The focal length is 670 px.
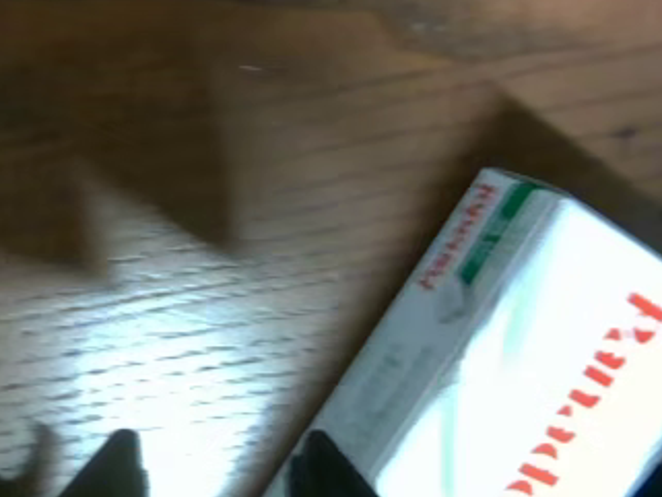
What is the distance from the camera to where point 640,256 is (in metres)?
0.120

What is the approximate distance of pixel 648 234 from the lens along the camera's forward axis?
15.0 centimetres

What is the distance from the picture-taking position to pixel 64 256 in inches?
4.41

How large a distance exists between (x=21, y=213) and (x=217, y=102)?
1.52 inches

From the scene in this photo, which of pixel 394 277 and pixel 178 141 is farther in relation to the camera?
pixel 394 277

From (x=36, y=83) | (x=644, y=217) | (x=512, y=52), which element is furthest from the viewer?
(x=644, y=217)

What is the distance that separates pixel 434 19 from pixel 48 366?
0.093 metres

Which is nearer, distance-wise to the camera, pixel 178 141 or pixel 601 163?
pixel 178 141

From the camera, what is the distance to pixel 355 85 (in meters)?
0.120

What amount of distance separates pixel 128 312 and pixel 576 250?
7.6 centimetres

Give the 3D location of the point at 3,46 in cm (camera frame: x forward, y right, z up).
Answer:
(9.9, -5.2, 3.2)

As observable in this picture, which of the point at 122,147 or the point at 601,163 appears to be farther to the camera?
the point at 601,163

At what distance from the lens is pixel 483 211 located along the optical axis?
125 millimetres

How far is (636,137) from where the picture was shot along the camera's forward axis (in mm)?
142

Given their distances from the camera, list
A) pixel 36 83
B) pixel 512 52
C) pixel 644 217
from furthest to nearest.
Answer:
pixel 644 217 → pixel 512 52 → pixel 36 83

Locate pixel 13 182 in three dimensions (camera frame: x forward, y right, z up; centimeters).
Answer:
(10.6, -5.3, 1.1)

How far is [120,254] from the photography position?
0.115 meters

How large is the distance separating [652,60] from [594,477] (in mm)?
78

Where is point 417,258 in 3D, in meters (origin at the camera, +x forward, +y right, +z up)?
(0.135, 0.016, -0.002)

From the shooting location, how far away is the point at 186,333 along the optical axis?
124mm

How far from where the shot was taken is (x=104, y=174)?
4.33 inches

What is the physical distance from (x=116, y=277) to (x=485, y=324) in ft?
0.207

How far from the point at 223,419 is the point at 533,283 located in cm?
6.3
